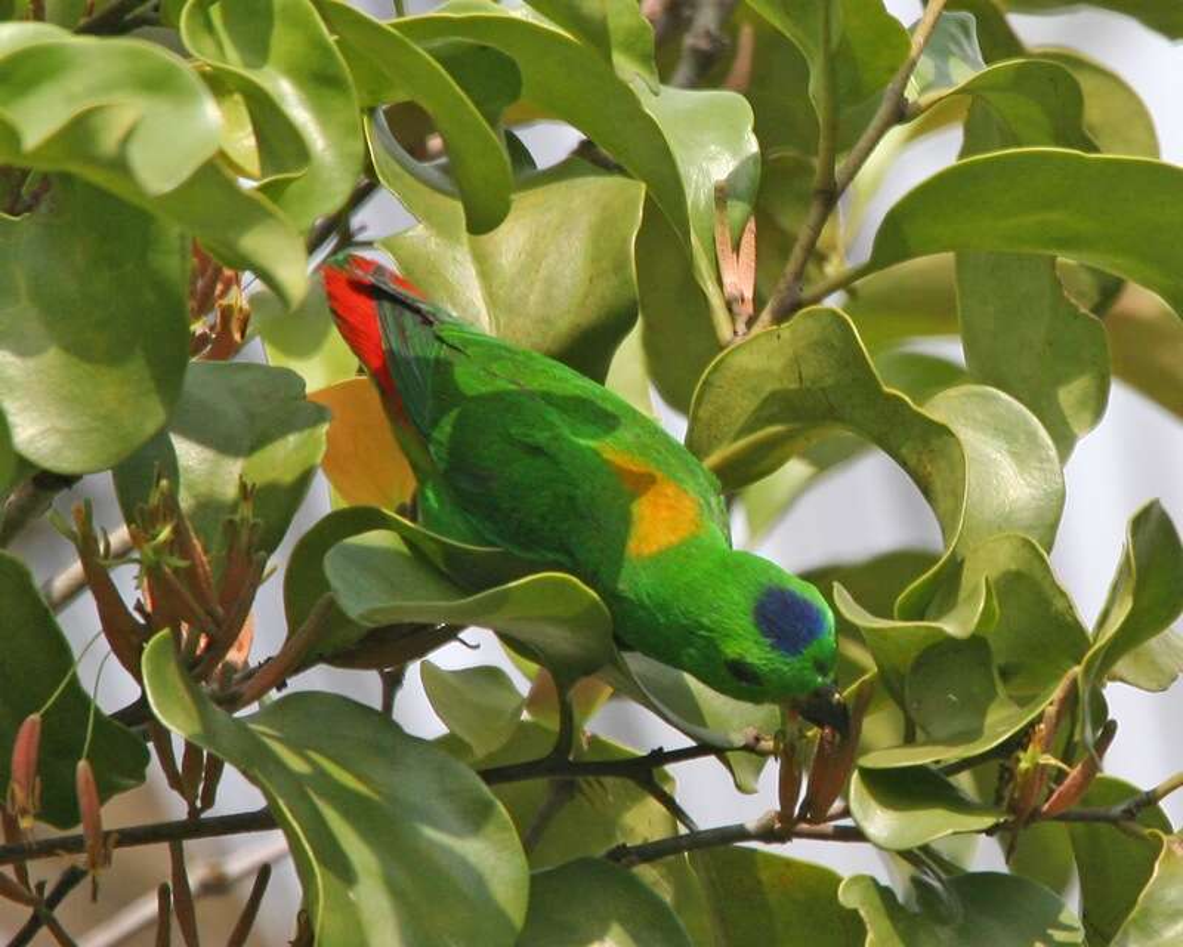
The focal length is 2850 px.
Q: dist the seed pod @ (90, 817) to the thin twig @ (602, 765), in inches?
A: 3.8
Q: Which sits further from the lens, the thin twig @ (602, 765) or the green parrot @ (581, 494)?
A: green parrot
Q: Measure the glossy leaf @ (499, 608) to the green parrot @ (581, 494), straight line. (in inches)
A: 5.6
